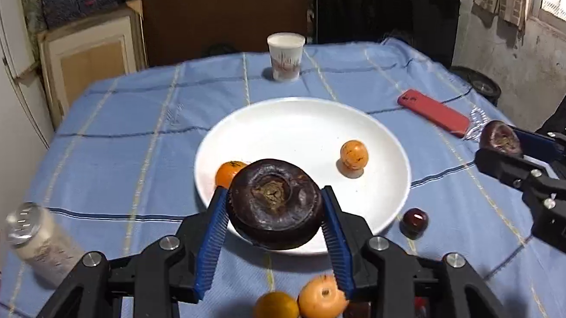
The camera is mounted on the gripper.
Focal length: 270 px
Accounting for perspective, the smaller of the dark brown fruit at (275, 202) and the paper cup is the dark brown fruit.
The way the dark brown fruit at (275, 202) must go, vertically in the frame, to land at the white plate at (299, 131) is up.
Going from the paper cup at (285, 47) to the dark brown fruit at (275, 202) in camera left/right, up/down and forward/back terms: 2 centimetres to the left, 18 centimetres down and 37 centimetres back.
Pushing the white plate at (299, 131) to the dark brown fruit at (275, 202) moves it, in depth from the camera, closer
